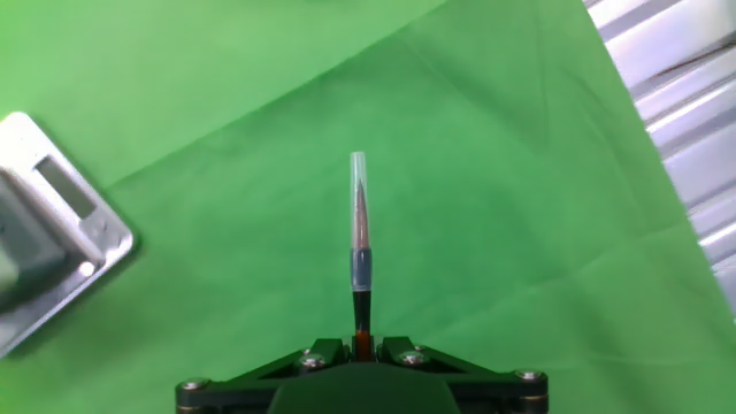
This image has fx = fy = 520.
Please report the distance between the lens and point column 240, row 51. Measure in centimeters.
about 30.7 cm
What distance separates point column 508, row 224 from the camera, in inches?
about 12.5 in
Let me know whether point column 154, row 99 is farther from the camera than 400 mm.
no
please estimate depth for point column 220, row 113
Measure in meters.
about 0.312 m
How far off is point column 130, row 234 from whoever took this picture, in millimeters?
about 316 mm
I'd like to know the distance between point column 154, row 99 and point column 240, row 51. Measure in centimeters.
about 6.0 cm
